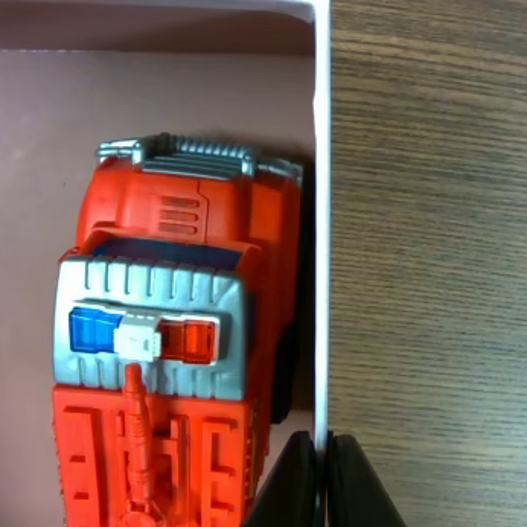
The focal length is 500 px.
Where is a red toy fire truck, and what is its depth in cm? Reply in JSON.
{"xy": [175, 294], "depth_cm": 10.1}
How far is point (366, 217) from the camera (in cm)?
16.6
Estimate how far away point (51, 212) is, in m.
0.163
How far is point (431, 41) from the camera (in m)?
0.148
